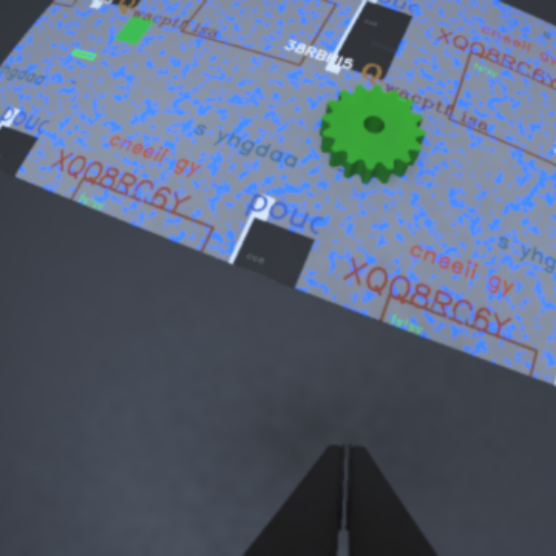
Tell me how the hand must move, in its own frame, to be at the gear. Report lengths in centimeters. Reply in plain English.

The TCP reaches the gear after a tool-frame translation of 0.6 cm to the right, 8.1 cm up and 15.1 cm forward.

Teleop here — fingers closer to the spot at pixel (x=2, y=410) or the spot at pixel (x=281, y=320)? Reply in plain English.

Between the spot at pixel (x=2, y=410) and the spot at pixel (x=281, y=320), my fingertips are closest to the spot at pixel (x=281, y=320).

